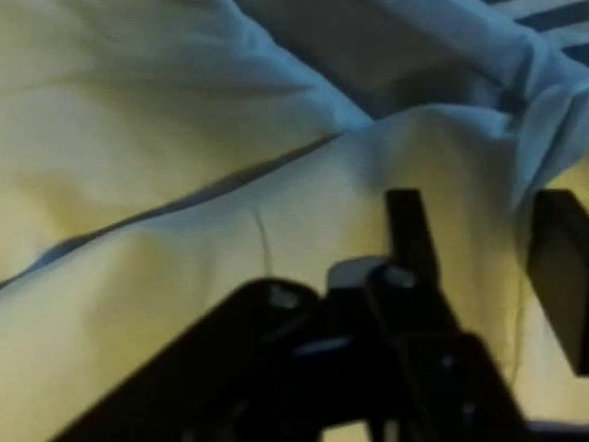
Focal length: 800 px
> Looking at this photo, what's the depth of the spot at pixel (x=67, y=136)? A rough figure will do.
20 cm
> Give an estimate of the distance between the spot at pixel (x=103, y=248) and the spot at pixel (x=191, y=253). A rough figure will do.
2 cm
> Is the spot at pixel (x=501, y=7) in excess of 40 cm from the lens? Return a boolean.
false
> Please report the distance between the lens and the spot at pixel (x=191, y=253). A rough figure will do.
20 cm
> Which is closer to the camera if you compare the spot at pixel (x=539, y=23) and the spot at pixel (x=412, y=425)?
the spot at pixel (x=412, y=425)
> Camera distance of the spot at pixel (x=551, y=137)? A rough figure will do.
18 cm
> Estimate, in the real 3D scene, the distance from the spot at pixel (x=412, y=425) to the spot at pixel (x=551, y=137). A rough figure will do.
11 cm
